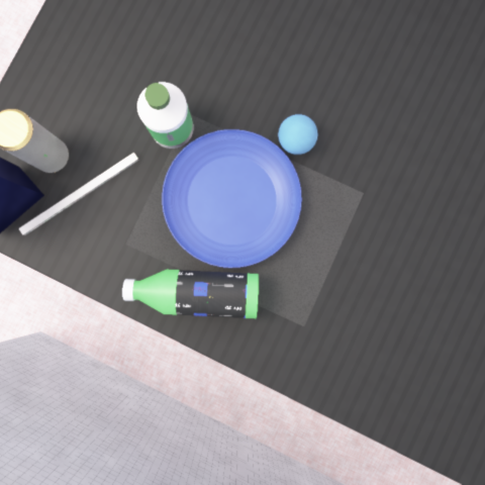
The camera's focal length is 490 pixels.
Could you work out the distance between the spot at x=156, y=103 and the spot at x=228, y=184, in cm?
About 17.4 cm.

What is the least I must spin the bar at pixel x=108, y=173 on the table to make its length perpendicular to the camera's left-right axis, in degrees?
About 57°.

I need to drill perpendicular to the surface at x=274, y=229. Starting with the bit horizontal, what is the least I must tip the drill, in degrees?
About 66°.

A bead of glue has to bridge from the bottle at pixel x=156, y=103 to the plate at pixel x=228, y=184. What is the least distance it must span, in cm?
About 1.1 cm.

